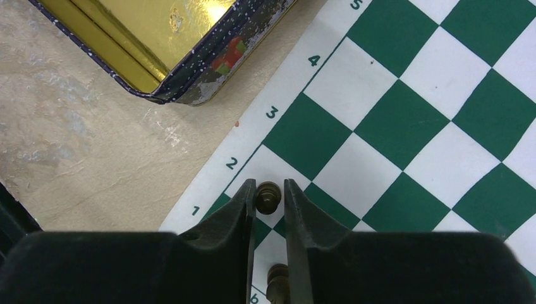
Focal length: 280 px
Euclidean distance to the green-and-white checked board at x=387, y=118 from fingertips ... 0.076 m
